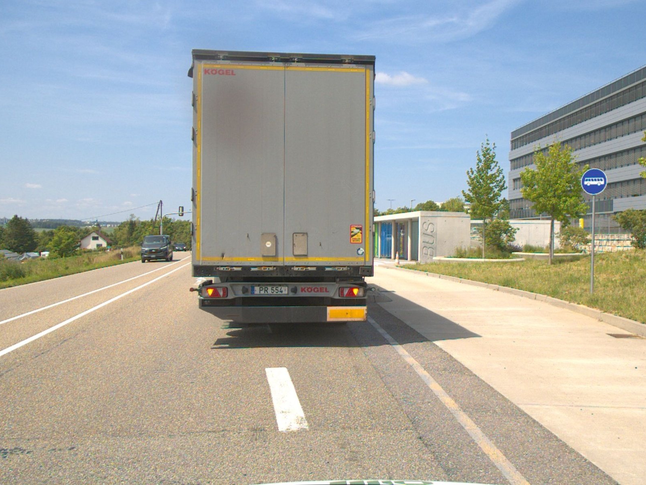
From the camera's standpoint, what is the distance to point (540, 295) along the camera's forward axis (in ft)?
54.6

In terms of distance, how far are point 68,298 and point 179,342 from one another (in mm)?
9421

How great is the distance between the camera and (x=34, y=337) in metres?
10.4

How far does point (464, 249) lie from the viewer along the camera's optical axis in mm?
40551

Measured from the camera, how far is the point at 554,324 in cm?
1202

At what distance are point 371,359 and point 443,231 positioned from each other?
32690 mm

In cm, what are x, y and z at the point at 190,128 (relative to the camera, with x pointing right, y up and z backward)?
(-176, 145, -875)

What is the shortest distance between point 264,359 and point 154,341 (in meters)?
2.27

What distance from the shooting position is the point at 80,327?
11.4 metres

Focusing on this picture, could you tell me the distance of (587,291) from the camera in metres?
16.1

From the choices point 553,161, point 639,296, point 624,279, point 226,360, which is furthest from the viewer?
point 553,161

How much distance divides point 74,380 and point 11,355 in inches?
85.0

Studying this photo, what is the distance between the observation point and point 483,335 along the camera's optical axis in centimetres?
1039

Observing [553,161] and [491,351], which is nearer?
[491,351]

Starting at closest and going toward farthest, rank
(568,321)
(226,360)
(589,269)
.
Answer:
(226,360) < (568,321) < (589,269)

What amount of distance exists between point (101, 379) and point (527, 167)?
73.3 feet

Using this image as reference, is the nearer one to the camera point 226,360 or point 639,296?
point 226,360

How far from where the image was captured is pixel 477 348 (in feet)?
29.8

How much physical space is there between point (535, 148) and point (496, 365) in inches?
792

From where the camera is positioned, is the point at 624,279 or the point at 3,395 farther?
the point at 624,279

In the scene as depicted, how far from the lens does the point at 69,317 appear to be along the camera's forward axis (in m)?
13.1

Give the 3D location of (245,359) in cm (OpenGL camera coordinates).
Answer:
(-98, -142, -834)

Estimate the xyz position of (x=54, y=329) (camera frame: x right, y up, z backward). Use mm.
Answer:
(-4575, -1413, -11287)
